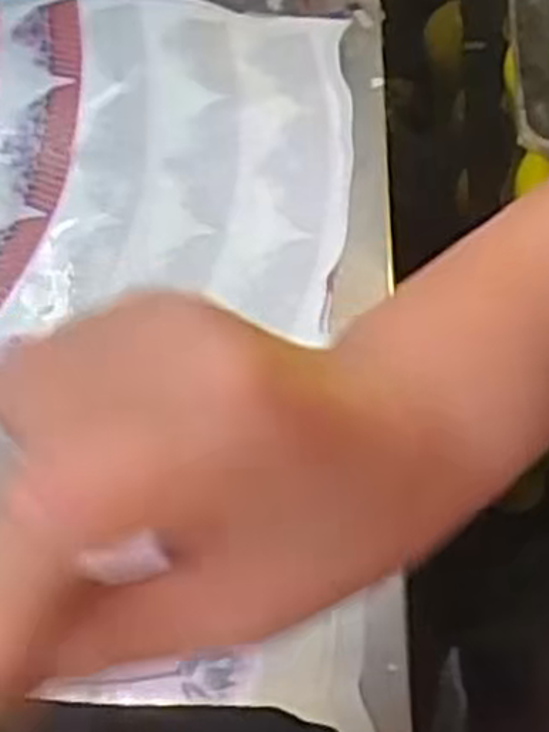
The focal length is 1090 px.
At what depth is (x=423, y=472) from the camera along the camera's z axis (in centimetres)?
25.6

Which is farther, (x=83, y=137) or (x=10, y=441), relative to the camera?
(x=83, y=137)

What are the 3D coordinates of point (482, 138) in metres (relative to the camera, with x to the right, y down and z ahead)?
(0.211, -0.230, 1.098)

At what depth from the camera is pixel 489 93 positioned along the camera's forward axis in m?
1.090

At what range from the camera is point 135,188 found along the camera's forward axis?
51.3 cm

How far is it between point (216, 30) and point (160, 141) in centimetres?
8.2

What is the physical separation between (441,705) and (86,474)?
0.256m

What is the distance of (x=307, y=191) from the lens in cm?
51.0

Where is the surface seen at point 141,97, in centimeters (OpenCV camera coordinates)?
(-6.5, -13.2, 54.3)

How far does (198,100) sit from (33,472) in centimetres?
36.9

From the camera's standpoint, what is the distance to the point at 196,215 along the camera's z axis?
50.2cm

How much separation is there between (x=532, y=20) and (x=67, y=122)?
0.338m

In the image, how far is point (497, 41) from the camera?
1.110 metres

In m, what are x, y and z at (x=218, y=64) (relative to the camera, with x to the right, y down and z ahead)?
(-0.028, -0.151, 0.551)

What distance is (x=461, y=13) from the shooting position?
1.238 m

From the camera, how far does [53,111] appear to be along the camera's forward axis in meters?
0.543

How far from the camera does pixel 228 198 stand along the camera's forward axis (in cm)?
51.0

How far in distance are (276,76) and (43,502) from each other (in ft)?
1.331

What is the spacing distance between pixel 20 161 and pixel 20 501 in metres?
0.359
